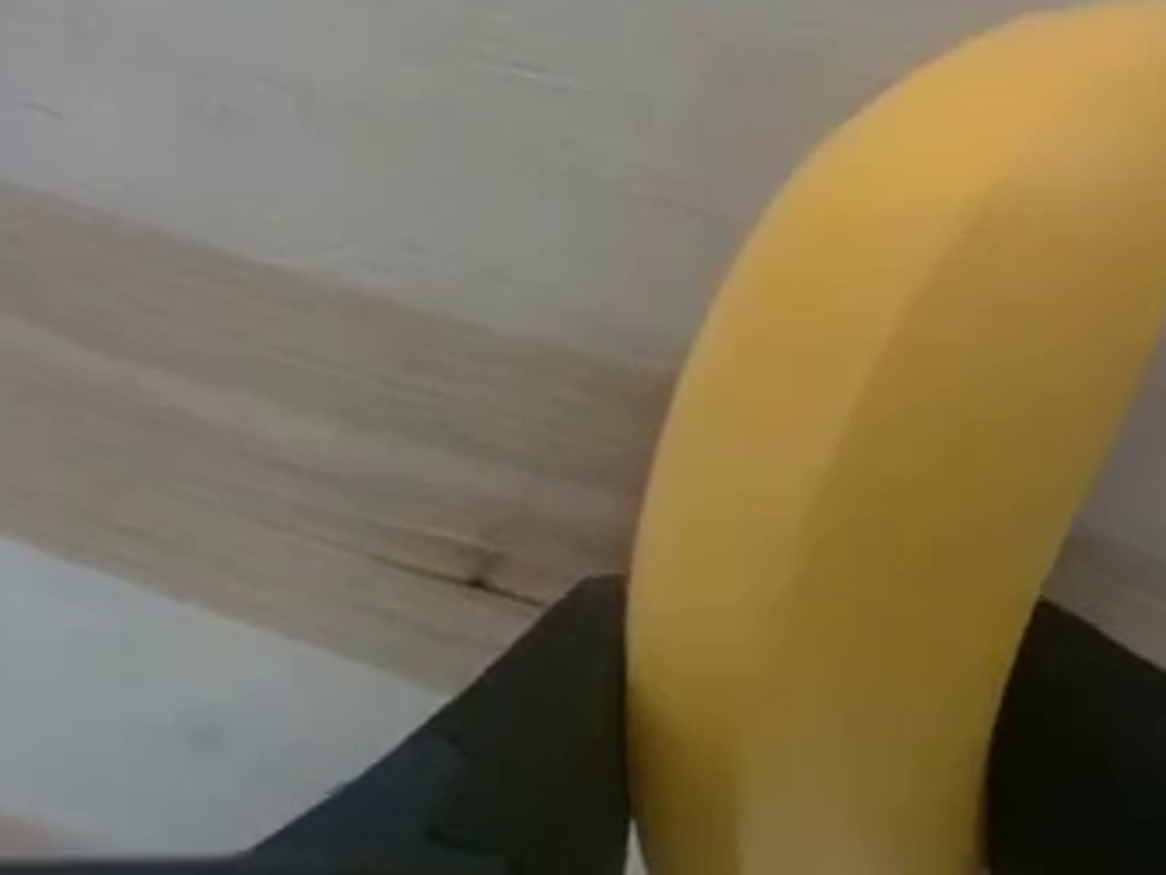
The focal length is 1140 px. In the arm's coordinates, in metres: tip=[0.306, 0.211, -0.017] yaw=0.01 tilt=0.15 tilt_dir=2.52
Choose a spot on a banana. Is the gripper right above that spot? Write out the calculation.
Banana: pixel (954, 278)
Spot straight below the gripper: (790, 614)
Gap right in the picture ≈ 0.010 m
Gap up in the picture ≈ 0.036 m
Picture right, in the arm's axes = (cos(yaw), sin(yaw)) = (cos(0.01), sin(0.01)) = (1.000, 0.010)
Picture up, in the arm's axes = (-sin(yaw), cos(yaw)) = (-0.010, 1.000)
Move = gap right × picture right + gap up × picture up = 0.010 × (1.000, 0.010) + 0.036 × (-0.010, 1.000) = (0.010, 0.036) m
New position = tip + move = (0.306, 0.211) + (0.010, 0.036) = (0.316, 0.247) m
Length of the move = √(0.010² + 0.036²) = 0.037 m
Lined up (within 0.02 m)? 0.037 ≥ 0.02, so no
